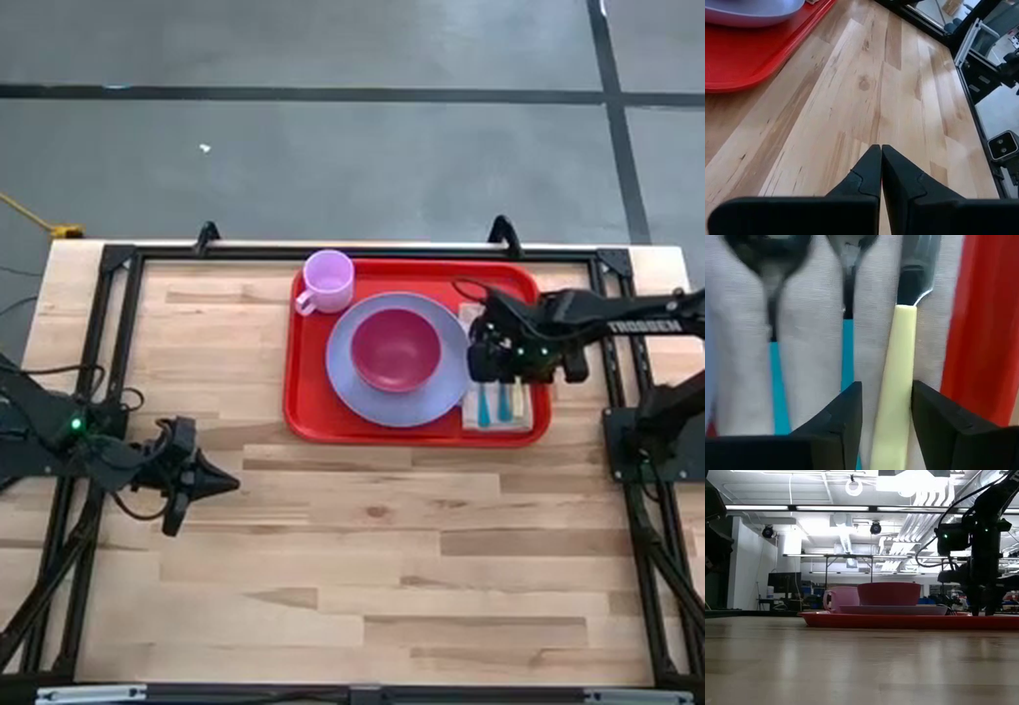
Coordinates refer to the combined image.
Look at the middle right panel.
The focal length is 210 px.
Please find the distance between the yellow-handled knife at pixel (898, 359) and the gripper's fingertips. -> About 2.0 cm
Please find the distance between the tan napkin at pixel (813, 339) and the gripper's fingertips. -> About 4.6 cm
Please find the distance between the teal-handled fork at pixel (846, 353) and the gripper's fingertips. -> About 2.8 cm
